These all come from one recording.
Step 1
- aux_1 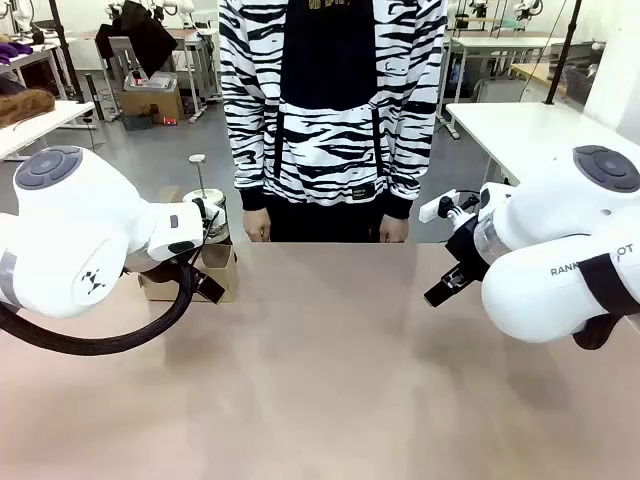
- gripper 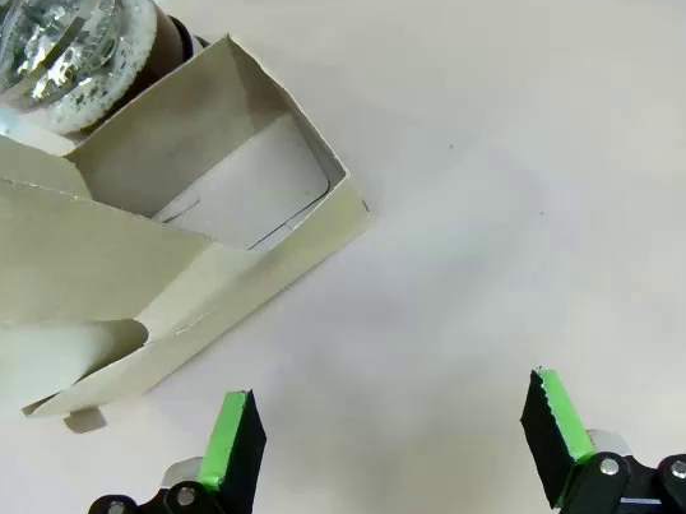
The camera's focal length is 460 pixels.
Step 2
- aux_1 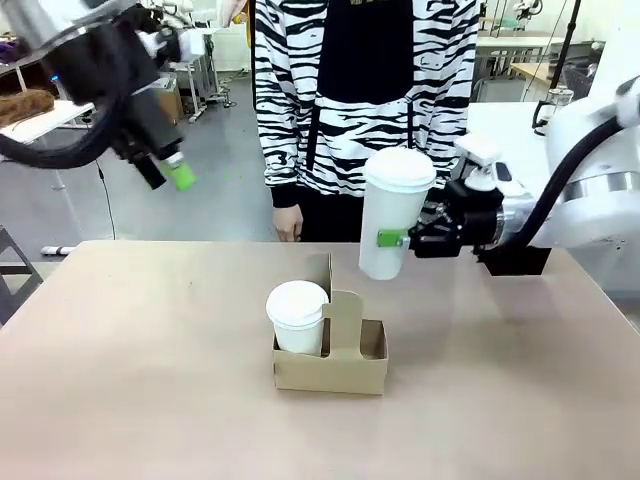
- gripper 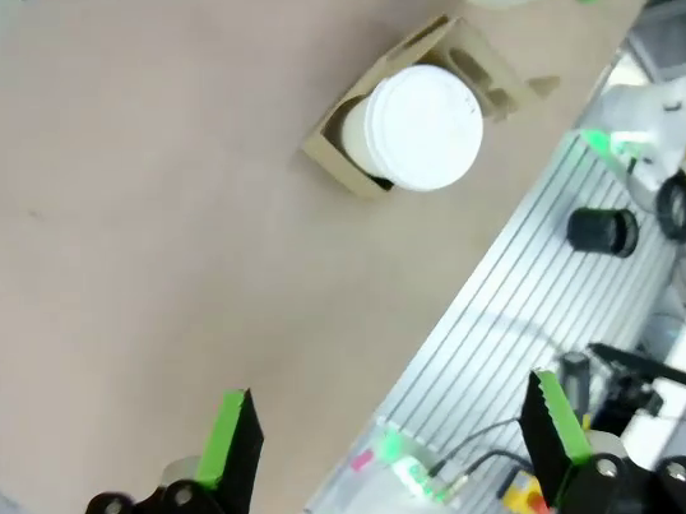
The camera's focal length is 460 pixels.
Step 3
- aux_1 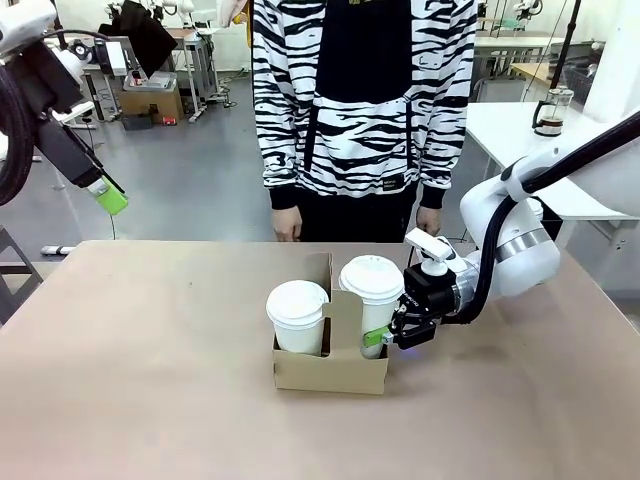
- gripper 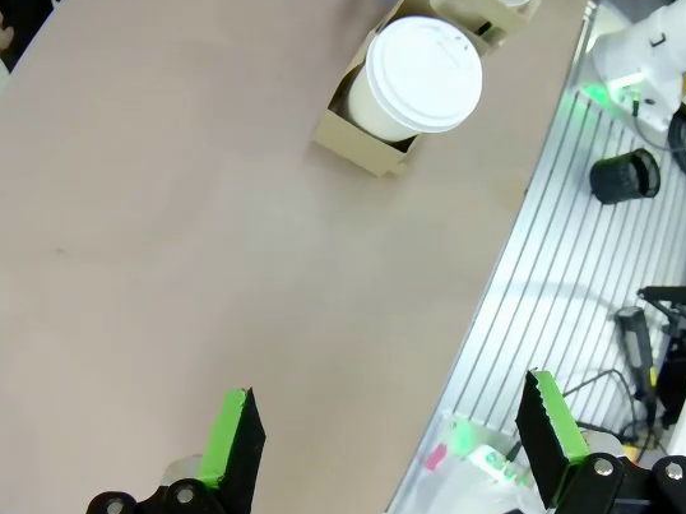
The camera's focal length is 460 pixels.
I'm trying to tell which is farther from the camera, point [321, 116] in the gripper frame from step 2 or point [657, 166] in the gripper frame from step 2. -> point [657, 166] in the gripper frame from step 2
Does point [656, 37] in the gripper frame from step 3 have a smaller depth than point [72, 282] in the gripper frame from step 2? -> No
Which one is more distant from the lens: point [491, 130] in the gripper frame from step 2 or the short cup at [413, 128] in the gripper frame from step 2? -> point [491, 130] in the gripper frame from step 2
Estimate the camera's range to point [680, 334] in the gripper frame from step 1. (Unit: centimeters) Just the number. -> 20.5
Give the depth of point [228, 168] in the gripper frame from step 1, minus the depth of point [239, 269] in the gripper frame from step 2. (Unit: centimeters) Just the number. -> -20.1
